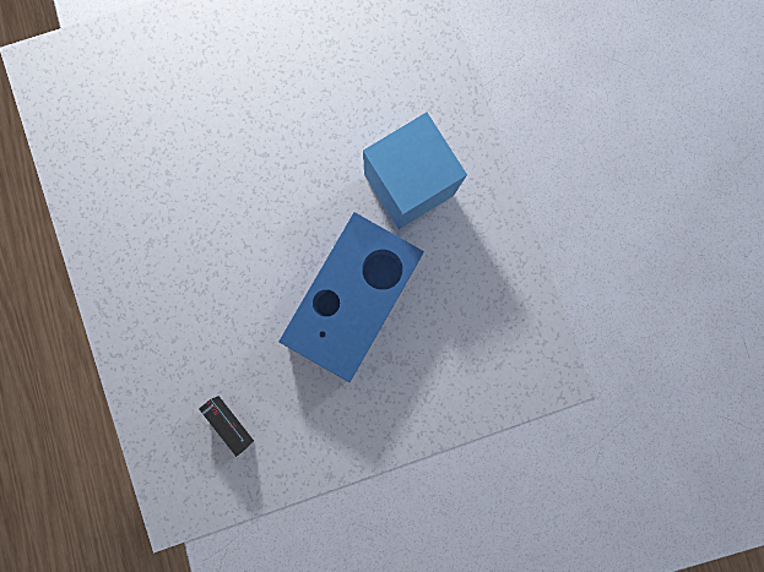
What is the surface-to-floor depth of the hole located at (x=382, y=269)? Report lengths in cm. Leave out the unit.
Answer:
2.8
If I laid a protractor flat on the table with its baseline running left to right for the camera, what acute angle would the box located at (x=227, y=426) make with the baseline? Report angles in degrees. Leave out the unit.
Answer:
51
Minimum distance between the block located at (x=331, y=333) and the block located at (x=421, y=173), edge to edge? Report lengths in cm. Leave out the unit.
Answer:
1.2
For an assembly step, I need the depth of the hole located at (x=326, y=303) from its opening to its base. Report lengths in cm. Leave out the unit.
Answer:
3.1
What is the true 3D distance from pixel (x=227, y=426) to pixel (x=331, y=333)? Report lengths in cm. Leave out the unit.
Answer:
11.5
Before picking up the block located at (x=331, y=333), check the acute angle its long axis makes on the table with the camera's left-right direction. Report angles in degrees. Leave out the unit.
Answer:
60
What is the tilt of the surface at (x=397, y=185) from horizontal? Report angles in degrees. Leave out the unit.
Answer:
0
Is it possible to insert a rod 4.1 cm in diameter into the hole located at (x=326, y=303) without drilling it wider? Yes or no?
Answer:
No.
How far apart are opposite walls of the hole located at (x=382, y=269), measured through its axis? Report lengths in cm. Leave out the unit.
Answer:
3.3
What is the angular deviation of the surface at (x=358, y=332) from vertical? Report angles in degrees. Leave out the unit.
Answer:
90
